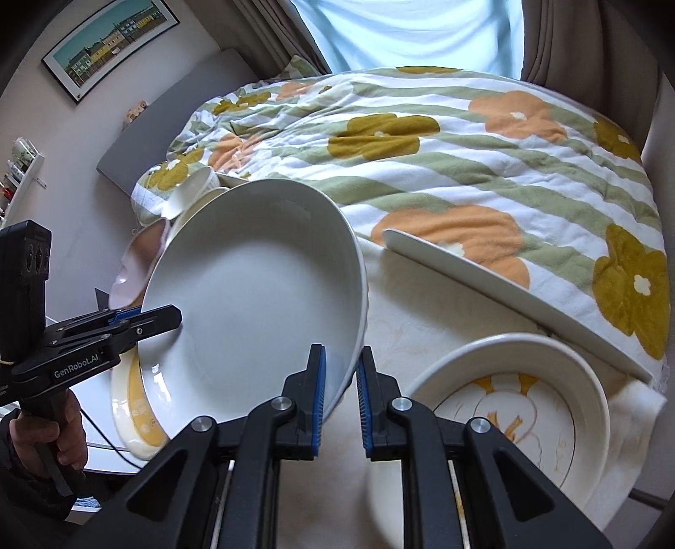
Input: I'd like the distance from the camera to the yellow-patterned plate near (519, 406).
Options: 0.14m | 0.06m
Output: 0.14m
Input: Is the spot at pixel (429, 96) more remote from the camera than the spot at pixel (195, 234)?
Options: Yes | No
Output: Yes
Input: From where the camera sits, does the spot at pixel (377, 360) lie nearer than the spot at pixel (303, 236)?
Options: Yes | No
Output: No
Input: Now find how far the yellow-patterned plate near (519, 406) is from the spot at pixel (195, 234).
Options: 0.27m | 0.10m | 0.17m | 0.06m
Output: 0.27m
